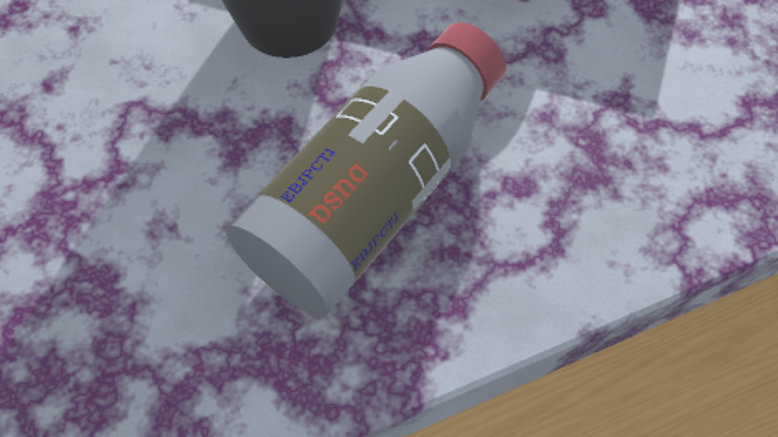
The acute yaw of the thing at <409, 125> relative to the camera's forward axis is 39°.
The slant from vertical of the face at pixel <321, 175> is 85°.
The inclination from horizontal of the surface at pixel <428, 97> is 18°.
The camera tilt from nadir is 29°.
